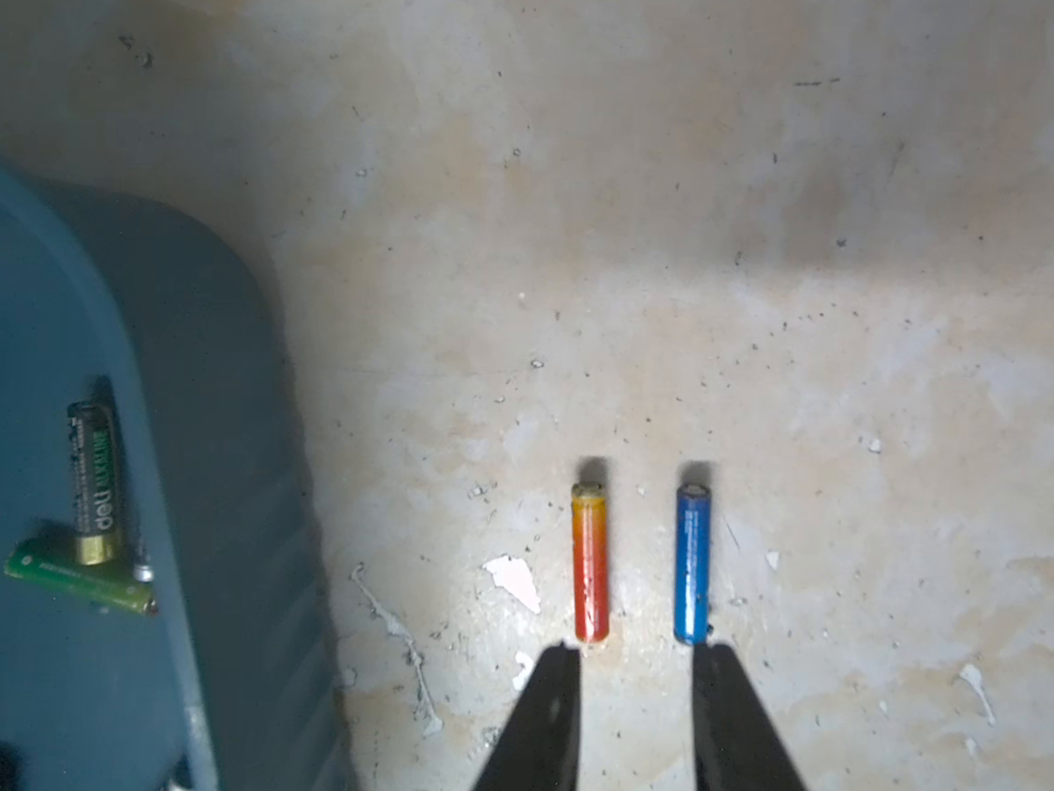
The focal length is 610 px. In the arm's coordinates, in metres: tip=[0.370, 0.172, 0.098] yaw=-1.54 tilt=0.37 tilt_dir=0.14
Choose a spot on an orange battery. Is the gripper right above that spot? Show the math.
Orange battery: at (587, 494)
Spot straight below the gripper: (621, 490)
Gap right in the picture ~ -0.009 m
Gap up in the picture ~ 0.001 m
Picture right, in the arm's axes = (cos(yaw), sin(yaw)) = (cos(-1.54), sin(-1.54)) = (0.031, -1.000)
Picture up, in the arm's axes = (-sin(yaw), cos(yaw)) = (1.000, 0.031)
Move = gap right * picture right + gap up * picture up = -0.009 * (0.031, -1.000) + 0.001 * (1.000, 0.031) = (0.001, 0.009) m
Target = tip + move = (0.370, 0.172) + (0.001, 0.009) = (0.371, 0.181) m
Length of the move = sqrt(0.001**2 + 0.009**2) = 0.009 m
Lined up (within 0.02 m)? 0.009 < 0.02, so yes
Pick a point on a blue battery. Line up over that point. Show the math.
Blue battery: at (691, 497)
Spot straight below the gripper: (621, 490)
Gap right in the picture ~ 0.020 m
Gap up in the picture ~ 0.001 m
Picture right, in the arm's axes = (cos(yaw), sin(yaw)) = (cos(-1.54), sin(-1.54)) = (0.031, -1.000)
Picture up, in the arm's axes = (-sin(yaw), cos(yaw)) = (1.000, 0.031)
Move = gap right * picture right + gap up * picture up = 0.020 * (0.031, -1.000) + 0.001 * (1.000, 0.031) = (0.002, -0.020) m
Target = tip + move = (0.370, 0.172) + (0.002, -0.020) = (0.372, 0.152) m
Length of the move = sqrt(0.002**2 + (-0.020)**2) = 0.02010 m
Already lined up (within 0.02 m)? 0.02010 >= 0.02, so no
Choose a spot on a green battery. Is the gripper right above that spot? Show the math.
Green battery: at (36, 562)
Spot straight below the gripper: (621, 490)
Gap right in the picture ~ -0.168 m
Gap up in the picture ~ -0.019 m
Picture right, in the arm's axes = (cos(yaw), sin(yaw)) = (cos(-1.54), sin(-1.54)) = (0.031, -1.000)
Picture up, in the arm's axes = (-sin(yaw), cos(yaw)) = (1.000, 0.031)
Move = gap right * picture right + gap up * picture up = -0.168 * (0.031, -1.000) + (-0.019) * (1.000, 0.031) = (-0.024, 0.167) m
Target = tip + move = (0.370, 0.172) + (-0.024, 0.167) = (0.346, 0.339) m
Length of the move = sqrt((-0.024)**2 + 0.167**2) = 0.169 m
Lined up (within 0.02 m)? 0.169 >= 0.02, so no
